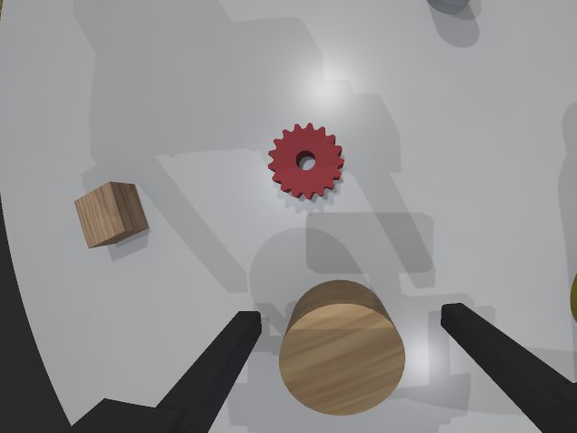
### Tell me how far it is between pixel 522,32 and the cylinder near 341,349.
207 mm.

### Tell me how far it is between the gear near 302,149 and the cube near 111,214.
100 mm.

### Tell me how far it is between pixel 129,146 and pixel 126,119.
17 mm.

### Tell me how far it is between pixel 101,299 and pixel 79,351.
47 mm.

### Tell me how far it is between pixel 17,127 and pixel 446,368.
323 mm.

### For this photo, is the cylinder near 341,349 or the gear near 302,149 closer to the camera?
The cylinder.

